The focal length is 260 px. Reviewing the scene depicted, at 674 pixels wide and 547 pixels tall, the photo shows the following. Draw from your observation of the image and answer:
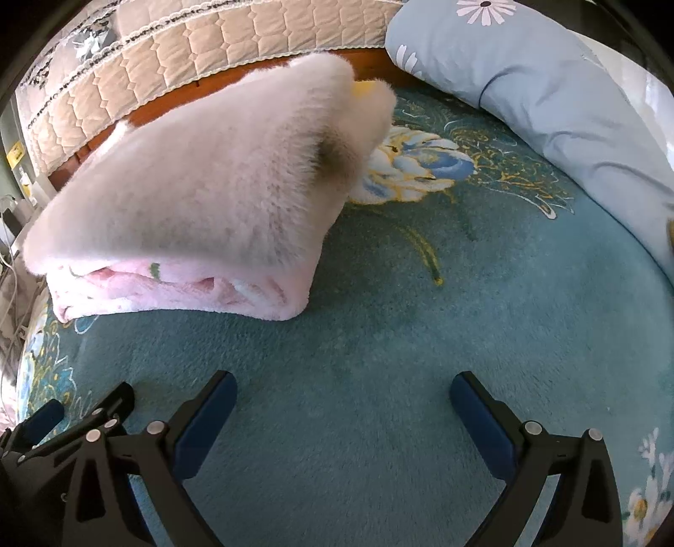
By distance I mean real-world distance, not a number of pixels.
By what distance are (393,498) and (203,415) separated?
0.084 m

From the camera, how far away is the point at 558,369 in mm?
108

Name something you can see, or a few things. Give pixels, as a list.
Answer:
- light-blue daisy pillow [548,97]
- quilted beige headboard [211,72]

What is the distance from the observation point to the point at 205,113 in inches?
2.87

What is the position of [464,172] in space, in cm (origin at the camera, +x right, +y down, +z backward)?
(12.7, -12.8, -22.5)

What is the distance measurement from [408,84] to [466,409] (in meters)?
0.698

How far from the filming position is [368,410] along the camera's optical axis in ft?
0.359

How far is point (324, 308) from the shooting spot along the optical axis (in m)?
0.142

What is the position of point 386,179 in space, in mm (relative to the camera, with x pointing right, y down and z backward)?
(42, -108, -221)

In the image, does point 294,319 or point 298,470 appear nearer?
point 298,470

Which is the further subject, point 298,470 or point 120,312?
point 120,312

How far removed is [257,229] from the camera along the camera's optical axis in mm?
70

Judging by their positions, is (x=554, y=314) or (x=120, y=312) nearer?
(x=554, y=314)

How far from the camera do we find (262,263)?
0.079 metres

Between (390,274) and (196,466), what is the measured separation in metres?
0.137

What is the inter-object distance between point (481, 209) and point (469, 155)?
0.126 m

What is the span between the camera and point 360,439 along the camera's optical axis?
10.2cm

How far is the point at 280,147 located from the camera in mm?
67
